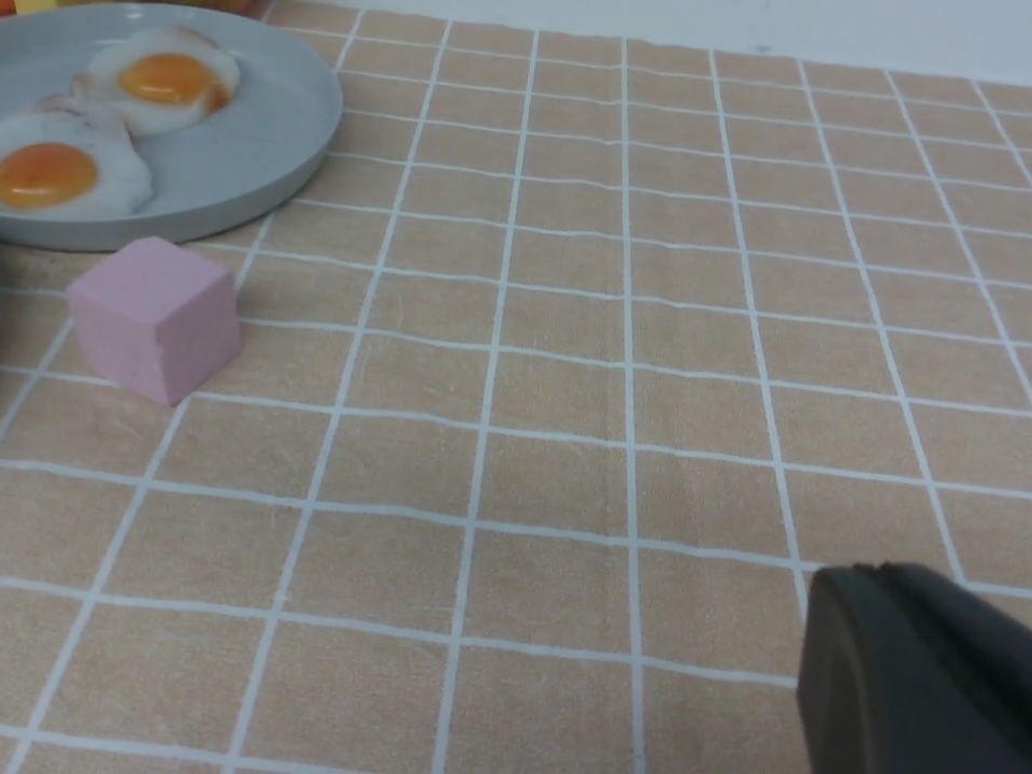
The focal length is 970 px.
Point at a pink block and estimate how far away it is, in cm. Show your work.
Location: (152, 302)
Endpoints: (92, 368), (222, 267)
Apparent span = √((222 - 92)² + (368 - 267)²) = 165 px
Physical span ≈ 5.4 cm
Distance = focal length × physical span / apparent span = 970 × 5.4 / 165 = 31.7 cm
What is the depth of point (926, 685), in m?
0.089
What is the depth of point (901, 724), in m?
0.085
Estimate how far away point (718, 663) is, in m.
0.258
